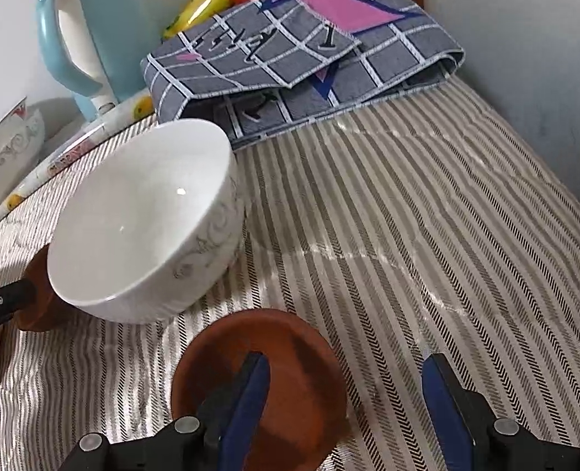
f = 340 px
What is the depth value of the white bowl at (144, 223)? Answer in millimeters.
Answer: About 205 millimeters
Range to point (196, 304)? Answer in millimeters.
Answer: About 184 millimeters
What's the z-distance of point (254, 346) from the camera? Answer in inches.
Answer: About 5.2 inches
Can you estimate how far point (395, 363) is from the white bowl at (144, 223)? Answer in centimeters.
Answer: About 16.8 centimeters
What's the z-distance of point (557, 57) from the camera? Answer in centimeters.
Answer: About 22.8 centimeters
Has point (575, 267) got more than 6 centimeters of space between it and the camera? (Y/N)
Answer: Y
